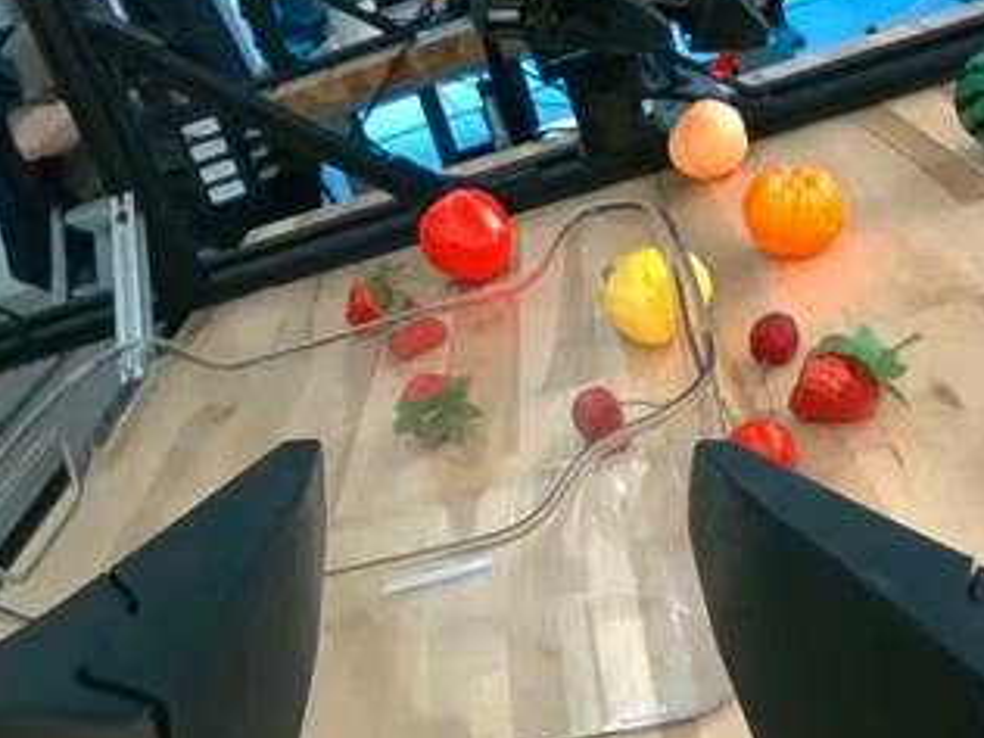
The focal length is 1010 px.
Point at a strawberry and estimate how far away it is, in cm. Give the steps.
Pixel: (854, 365)
Endpoints: (802, 369), (895, 381)
Span in pixels = √((895 - 802)² + (381 - 369)²) = 94 px
Actual span ≈ 3.7 cm
Depth = focal length · actual span / span in pixels = 1010 · 3.7 / 94 = 39.8 cm
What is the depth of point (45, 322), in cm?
86.9
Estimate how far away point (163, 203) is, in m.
0.75
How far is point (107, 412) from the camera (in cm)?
66.2
